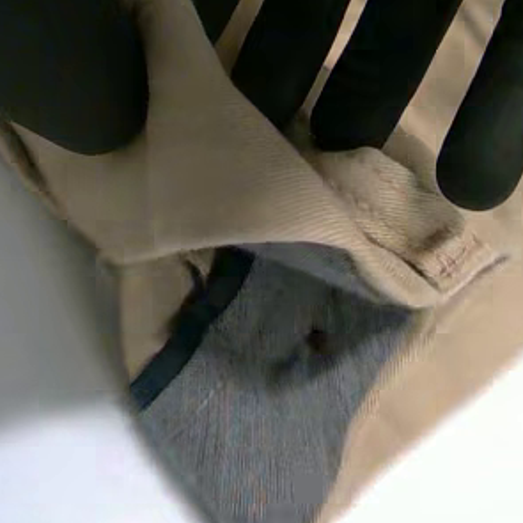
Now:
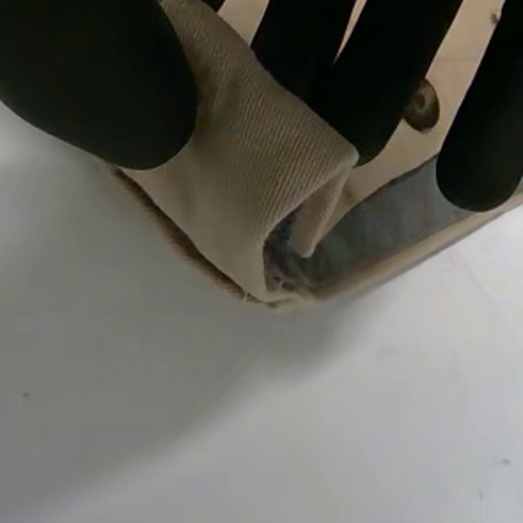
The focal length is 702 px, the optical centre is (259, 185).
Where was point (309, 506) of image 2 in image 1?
out of view
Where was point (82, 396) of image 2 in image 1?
out of view
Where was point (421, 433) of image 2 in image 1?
out of view
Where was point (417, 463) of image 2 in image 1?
out of view
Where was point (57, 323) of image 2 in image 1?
out of view
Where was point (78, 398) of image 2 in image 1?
out of view
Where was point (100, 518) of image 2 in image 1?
out of view
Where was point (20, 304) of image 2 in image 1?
out of view
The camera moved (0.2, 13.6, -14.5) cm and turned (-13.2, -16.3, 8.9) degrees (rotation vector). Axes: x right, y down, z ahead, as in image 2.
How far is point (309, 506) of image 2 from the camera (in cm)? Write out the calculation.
Same point in image 1: out of view, so can't triangulate
Depth ~ 15.8 cm
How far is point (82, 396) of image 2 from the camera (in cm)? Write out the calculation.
Same point in image 1: out of view, so can't triangulate
Depth ~ 14.6 cm
